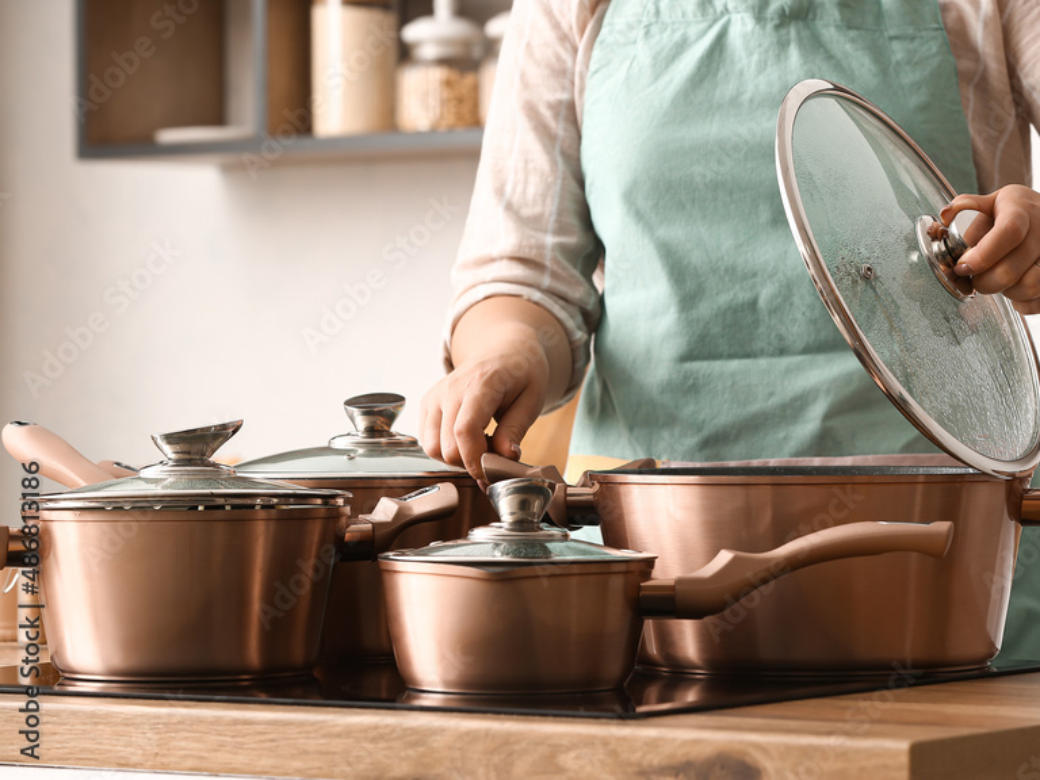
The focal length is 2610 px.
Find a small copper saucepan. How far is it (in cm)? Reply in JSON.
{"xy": [574, 596], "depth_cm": 135.6}
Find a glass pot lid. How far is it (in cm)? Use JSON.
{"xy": [906, 280], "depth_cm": 148.9}
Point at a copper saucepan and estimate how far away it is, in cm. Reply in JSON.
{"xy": [832, 595], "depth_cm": 141.6}
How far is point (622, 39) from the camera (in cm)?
192.3
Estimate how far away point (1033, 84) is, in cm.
186.9
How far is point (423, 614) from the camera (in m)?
1.370
